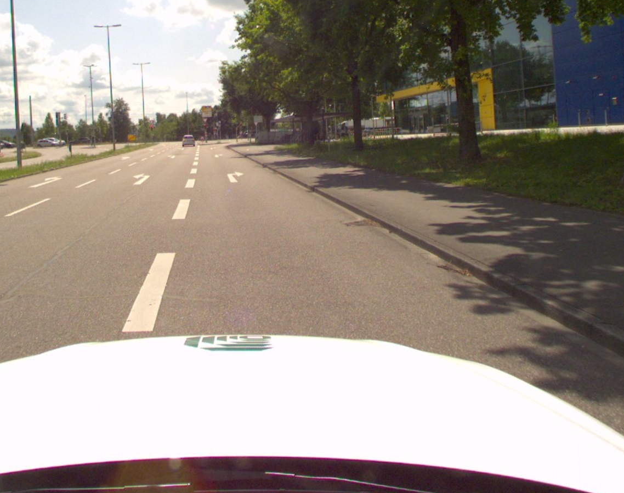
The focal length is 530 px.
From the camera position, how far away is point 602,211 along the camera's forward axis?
8851 millimetres

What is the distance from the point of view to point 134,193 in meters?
14.2

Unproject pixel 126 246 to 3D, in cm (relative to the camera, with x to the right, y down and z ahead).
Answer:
(-267, 3, 741)

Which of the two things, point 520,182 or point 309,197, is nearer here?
point 520,182

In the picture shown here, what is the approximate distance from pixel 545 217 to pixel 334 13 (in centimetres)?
1046

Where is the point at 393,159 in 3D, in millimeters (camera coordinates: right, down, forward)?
(3001, -3394, 21344)

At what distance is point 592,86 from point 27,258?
36651 millimetres

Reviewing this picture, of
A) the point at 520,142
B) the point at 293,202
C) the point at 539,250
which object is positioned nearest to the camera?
the point at 539,250

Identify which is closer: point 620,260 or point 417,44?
point 620,260

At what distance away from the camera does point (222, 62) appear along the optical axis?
125 feet

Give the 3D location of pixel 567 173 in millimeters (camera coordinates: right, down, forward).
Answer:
(5655, -1749, 13222)

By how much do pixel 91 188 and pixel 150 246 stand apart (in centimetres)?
958

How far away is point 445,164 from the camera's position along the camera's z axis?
1895cm

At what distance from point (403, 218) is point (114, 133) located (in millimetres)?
44981

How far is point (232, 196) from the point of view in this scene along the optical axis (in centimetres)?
1360

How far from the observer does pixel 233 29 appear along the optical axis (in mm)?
40407

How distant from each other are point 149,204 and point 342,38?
11.6 metres

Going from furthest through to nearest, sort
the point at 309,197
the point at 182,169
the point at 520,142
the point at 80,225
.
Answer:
the point at 182,169 > the point at 520,142 > the point at 309,197 > the point at 80,225

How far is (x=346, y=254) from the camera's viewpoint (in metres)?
7.11

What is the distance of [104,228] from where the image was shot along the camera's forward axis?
8855mm

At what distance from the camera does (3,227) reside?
8.95 metres

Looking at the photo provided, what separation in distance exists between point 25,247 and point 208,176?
1264 cm

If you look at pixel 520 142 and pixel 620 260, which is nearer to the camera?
pixel 620 260
